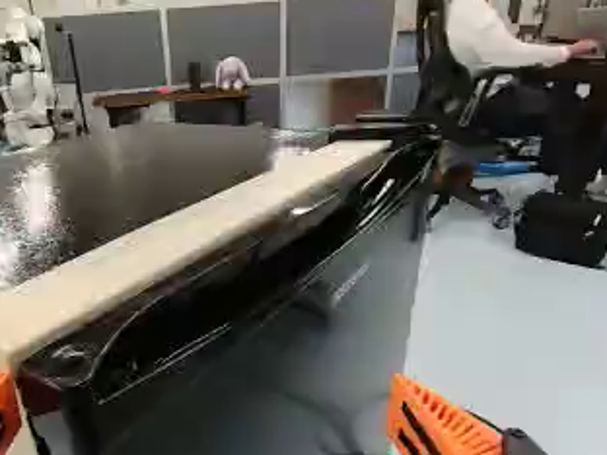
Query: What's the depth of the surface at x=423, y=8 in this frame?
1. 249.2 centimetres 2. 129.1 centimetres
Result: 1
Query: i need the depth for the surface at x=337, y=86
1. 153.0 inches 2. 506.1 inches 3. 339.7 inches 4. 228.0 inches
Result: 1
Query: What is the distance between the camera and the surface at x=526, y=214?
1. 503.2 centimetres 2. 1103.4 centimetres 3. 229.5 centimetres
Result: 3
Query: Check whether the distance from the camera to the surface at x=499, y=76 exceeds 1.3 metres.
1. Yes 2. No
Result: 1
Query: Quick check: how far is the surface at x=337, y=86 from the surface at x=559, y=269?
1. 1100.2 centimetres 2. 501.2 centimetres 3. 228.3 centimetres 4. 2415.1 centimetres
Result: 3
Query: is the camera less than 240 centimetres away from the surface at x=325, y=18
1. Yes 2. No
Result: 2
